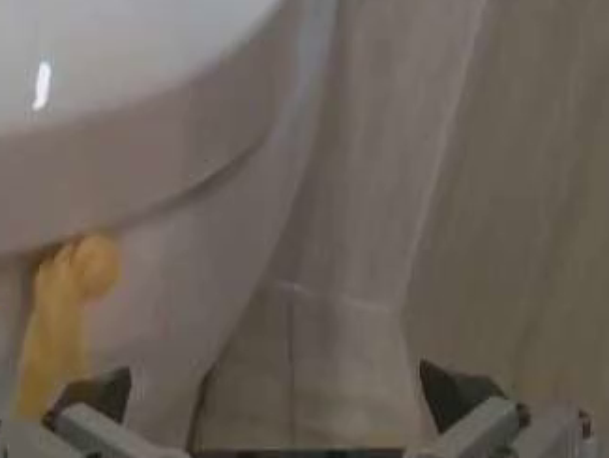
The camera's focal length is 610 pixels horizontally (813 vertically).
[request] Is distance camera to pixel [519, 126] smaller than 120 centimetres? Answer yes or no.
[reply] yes
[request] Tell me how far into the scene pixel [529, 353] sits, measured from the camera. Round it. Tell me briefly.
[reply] 71 centimetres.
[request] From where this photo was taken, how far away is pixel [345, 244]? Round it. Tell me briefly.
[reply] About 99 centimetres.
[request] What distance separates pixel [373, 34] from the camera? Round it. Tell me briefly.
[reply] I'd estimate 88 centimetres.
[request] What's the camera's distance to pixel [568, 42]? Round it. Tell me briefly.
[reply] Around 72 centimetres.
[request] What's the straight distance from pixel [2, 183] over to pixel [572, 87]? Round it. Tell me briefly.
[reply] 65 centimetres or so.
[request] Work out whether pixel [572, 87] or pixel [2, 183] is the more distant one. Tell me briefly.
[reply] Pixel [572, 87] sits farther back.
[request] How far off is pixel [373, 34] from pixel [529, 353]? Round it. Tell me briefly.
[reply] My estimate is 39 centimetres.
